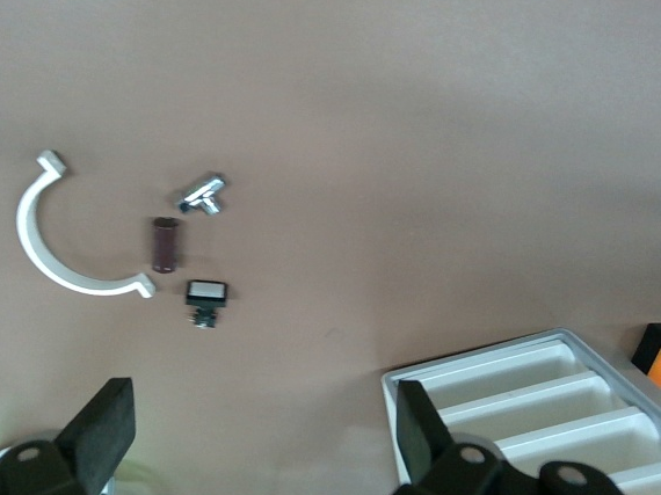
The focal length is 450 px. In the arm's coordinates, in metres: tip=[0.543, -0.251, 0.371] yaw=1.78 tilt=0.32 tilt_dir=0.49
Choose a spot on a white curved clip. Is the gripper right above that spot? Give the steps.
White curved clip: at (28, 231)
Where the gripper would land: (251, 162)
Gap right in the image ~ -0.255 m
Gap up in the image ~ -0.063 m
Image right, in the arm's axes = (cos(yaw), sin(yaw)) = (cos(1.78), sin(1.78)) = (-0.208, 0.978)
Image up, in the arm's axes = (-sin(yaw), cos(yaw)) = (-0.978, -0.208)
Move = gap right * image right + gap up * image up = -0.255 * (-0.208, 0.978) + (-0.063) * (-0.978, -0.208) = (0.115, -0.236) m
Target = tip + move = (0.543, -0.251) + (0.115, -0.236) = (0.658, -0.487) m
Length of the move = sqrt(0.115**2 + (-0.236)**2) = 0.263 m
Lined up (within 0.02 m)? 0.263 >= 0.02, so no
